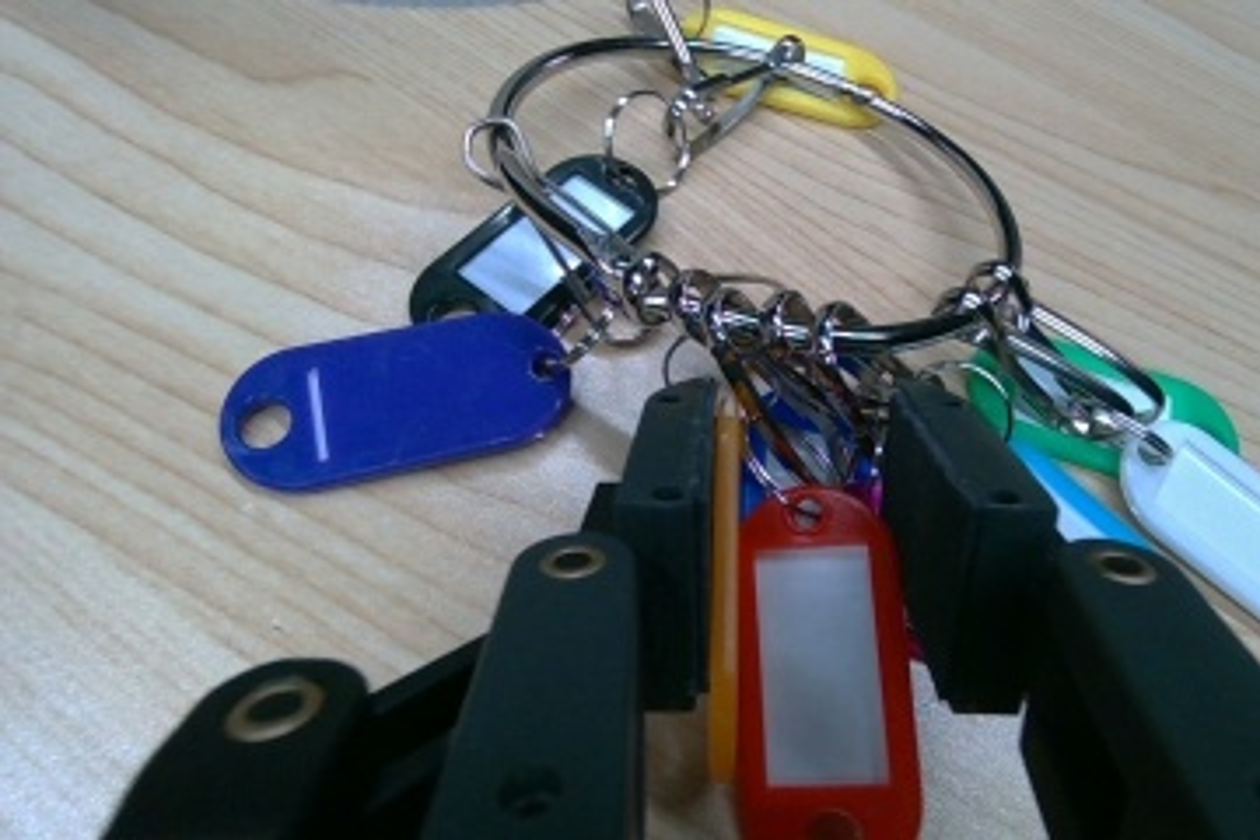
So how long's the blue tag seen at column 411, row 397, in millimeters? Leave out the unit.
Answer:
46
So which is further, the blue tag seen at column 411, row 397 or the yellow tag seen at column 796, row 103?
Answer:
yellow tag
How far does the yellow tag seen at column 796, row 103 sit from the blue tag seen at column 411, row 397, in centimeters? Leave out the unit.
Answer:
9.5
